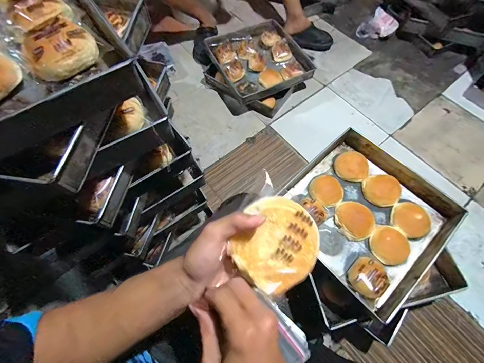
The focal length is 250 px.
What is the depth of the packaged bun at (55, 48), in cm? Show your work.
Edge pixels: (30, 70), (92, 36)
Real size ≈ 10.8 cm
Apparent size = √((92 − 30)² + (70 − 36)²) = 71 px
Distance = focal length × real size ÷ apparent size = 250 × 10.8 ÷ 71 = 38.0 cm
